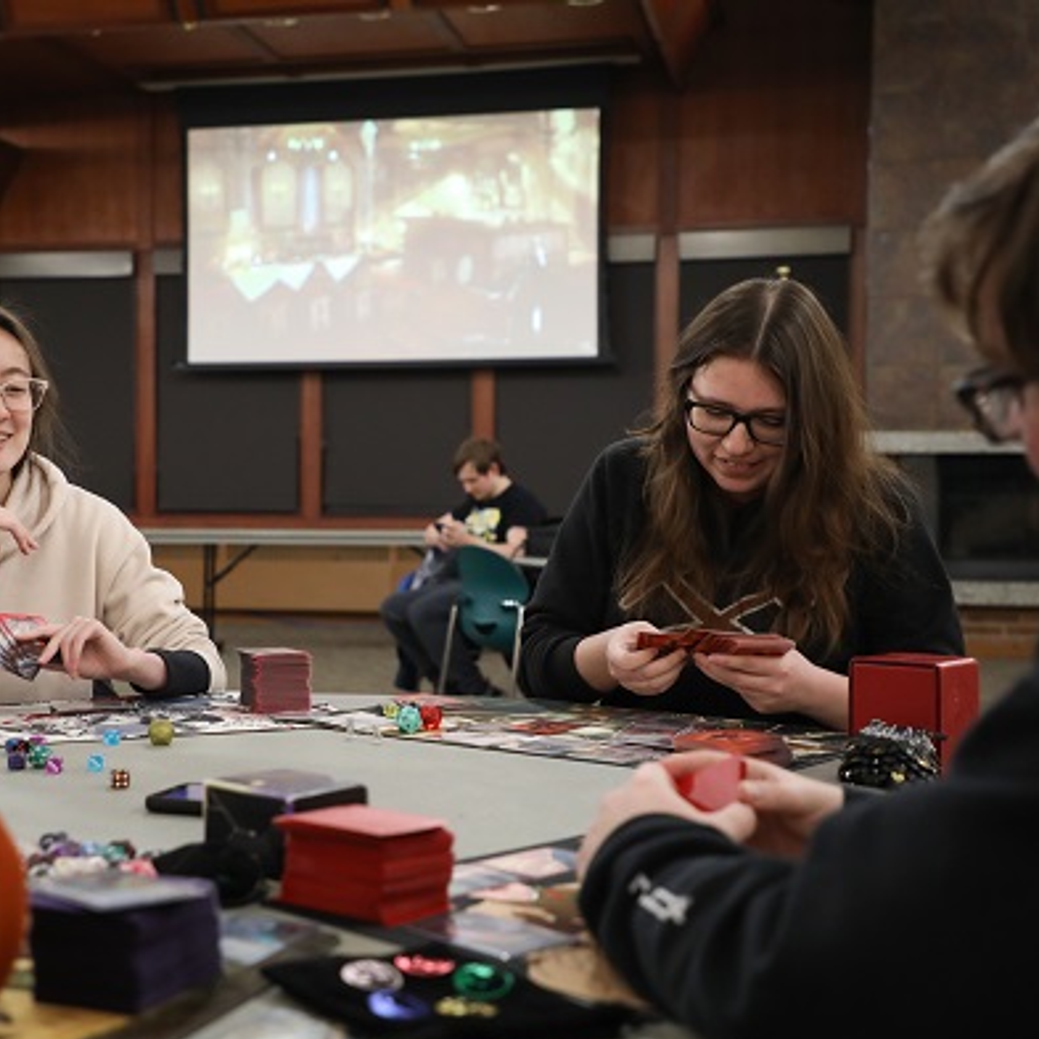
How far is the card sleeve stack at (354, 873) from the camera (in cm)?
131.2
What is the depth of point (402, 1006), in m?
1.069
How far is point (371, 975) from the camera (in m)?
1.120
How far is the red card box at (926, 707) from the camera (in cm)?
223.2
